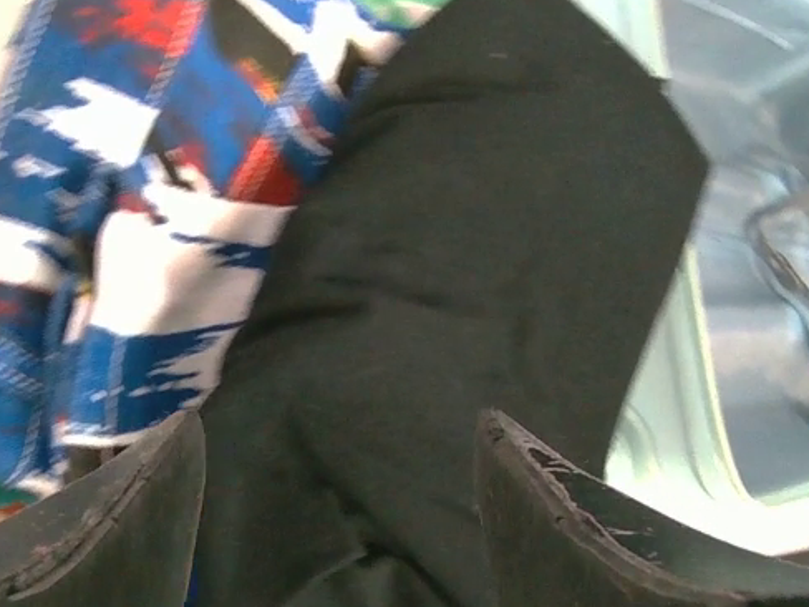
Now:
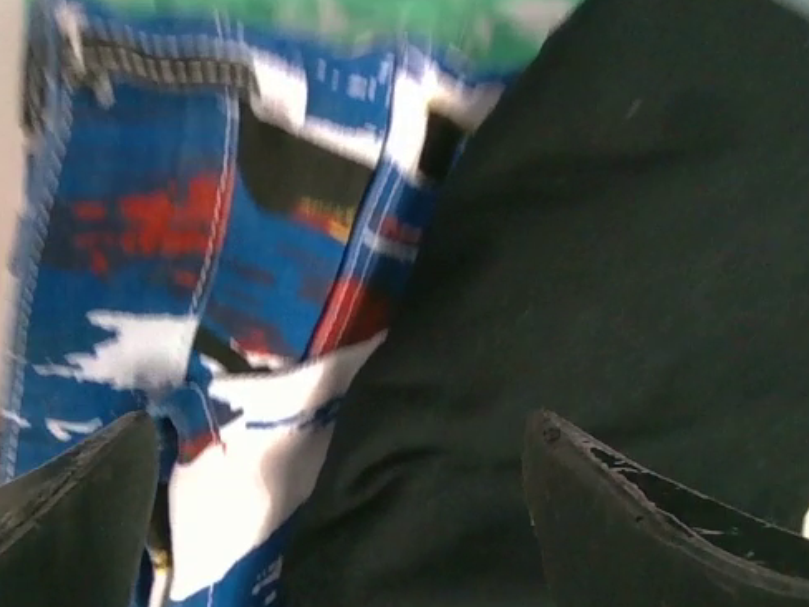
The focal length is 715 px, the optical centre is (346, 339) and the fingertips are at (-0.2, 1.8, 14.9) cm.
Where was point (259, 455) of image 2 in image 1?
[170, 259]
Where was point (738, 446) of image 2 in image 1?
[568, 346]
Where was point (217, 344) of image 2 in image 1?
[160, 146]
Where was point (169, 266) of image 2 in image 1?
[141, 53]
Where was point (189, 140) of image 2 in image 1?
out of view
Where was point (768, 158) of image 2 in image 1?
[581, 114]
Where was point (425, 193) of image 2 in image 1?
[337, 104]
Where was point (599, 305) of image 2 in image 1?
[474, 186]
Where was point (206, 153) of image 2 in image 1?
out of view
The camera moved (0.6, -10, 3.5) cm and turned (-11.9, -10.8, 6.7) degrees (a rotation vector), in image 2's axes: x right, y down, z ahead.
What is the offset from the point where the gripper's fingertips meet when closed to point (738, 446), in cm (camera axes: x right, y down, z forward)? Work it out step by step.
In image 1: (568, 346)
Lens distortion: small
Corrected for the turn = (568, 346) rotated by (11.9, 10.8, -6.7) degrees = (725, 152)
Shift in y = 152 - 446 = -294 px
Pixels from centre = 152 - 339 = -187 px
Depth = (focal length * move down - pixels from centre * move ahead) / shift = (715 * (-10) - (-187) * 3.5) / (-294) = (-7150 - (-654.5)) / (-294) = -6495.5 / (-294) = 22.1 cm
Right of the camera = (x - centre x) * depth / focal length = (738 - 346) * 22.1 / 715 = 12.1 cm
Down from the camera = (y - centre y) * depth / focal length = (446 - 339) * 22.1 / 715 = 3.3 cm
From the fingertips = (right, down, depth) - fingertips = (12.1, 3.3, 22.1) - (-0.2, 1.8, 14.9) = (12.3, 1.5, 7.2) cm
Would the fingertips close on that exact spot? no
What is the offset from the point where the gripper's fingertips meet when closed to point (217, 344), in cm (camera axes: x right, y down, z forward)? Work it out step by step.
In image 1: (160, 146)
Lens distortion: small
Corrected for the turn = (160, 146) rotated by (11.9, 10.8, -6.7) degrees = (259, 2)
Shift in y = 2 - 344 = -342 px
Pixels from centre = 2 - 339 = -337 px
Depth = (focal length * move down - pixels from centre * move ahead) / shift = (715 * (-10) - (-337) * 3.5) / (-342) = (-7150 - (-1179.5)) / (-342) = -5970.5 / (-342) = 17.5 cm
Right of the camera = (x - centre x) * depth / focal length = (217 - 346) * 17.5 / 715 = -3.2 cm
Down from the camera = (y - centre y) * depth / focal length = (344 - 339) * 17.5 / 715 = 0.1 cm
From the fingertips = (right, down, depth) - fingertips = (-3.2, 0.1, 17.5) - (-0.2, 1.8, 14.9) = (-3.0, -1.7, 2.6) cm
Would the fingertips close on that exact spot? no
